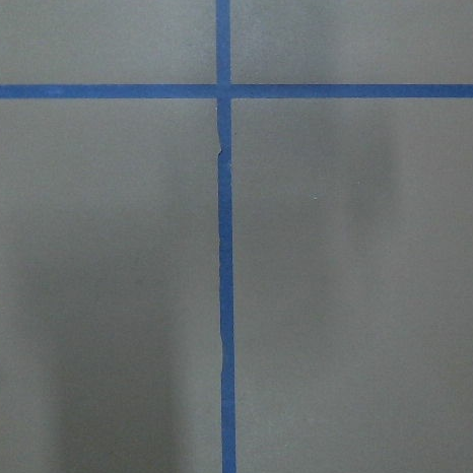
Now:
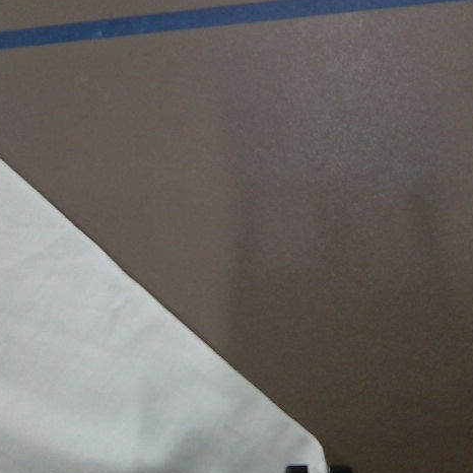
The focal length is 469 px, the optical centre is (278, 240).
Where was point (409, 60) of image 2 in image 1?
[14, 134]
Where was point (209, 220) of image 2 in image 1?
out of view
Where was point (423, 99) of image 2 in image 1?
[20, 160]
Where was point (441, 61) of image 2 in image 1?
[31, 136]
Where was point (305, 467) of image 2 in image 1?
out of view
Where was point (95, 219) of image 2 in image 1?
out of view
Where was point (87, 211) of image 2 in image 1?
out of view
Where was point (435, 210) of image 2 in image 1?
[23, 225]
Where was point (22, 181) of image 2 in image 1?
out of view
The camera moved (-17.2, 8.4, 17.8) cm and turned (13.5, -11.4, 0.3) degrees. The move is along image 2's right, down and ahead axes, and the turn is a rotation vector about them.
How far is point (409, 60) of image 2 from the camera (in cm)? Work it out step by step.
Same point in image 1: (14, 134)
Lens distortion: small
Without the rotation = (14, 134) rotated by (-13.5, 11.4, -0.3) degrees = (130, 252)
Parallax in x = 130 - 409 = -279 px
Pixels from centre = 130 - 278 = -148 px
Depth = (focal length × move right - pixels from centre × move ahead) / parallax = (469 × (-17.2) - (-148) × 17.8) / (-279) = (-8066.8 - (-2634.4)) / (-279) = -5432.4 / (-279) = 19.5 cm
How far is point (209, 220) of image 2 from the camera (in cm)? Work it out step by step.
Same point in image 1: out of view, so can't triangulate
Depth by eye ≈ 19.0 cm
